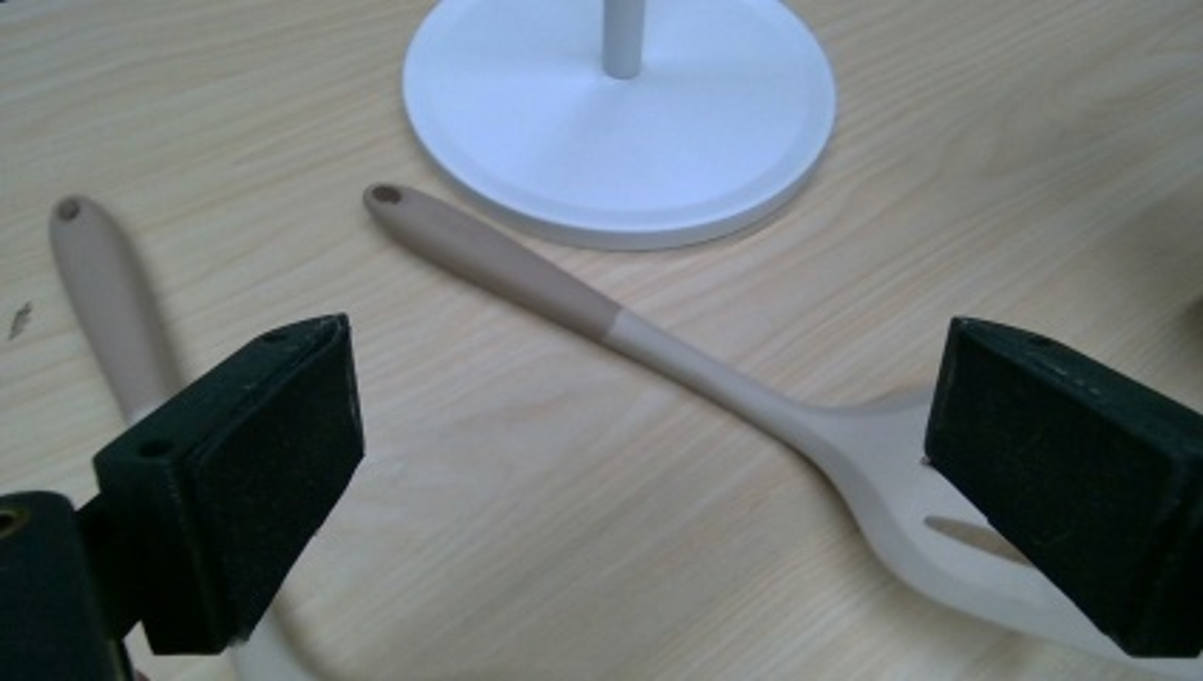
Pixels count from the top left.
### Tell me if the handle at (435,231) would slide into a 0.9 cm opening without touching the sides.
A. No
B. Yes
A

